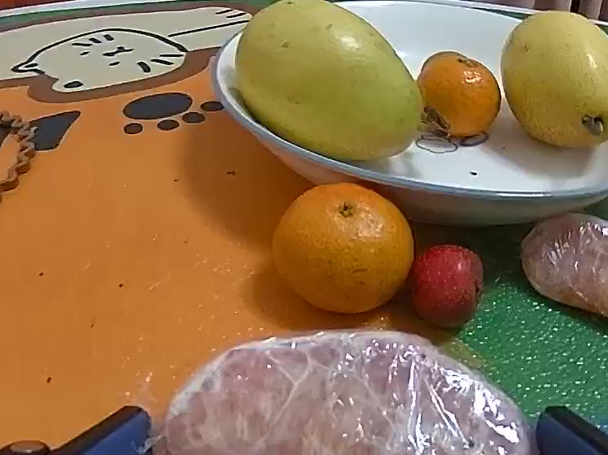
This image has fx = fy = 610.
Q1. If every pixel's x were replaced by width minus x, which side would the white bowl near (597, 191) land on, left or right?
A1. left

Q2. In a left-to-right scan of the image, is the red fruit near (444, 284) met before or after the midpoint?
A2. after

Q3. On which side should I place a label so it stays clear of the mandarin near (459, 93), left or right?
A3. left

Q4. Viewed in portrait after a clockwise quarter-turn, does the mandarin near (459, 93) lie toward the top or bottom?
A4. bottom

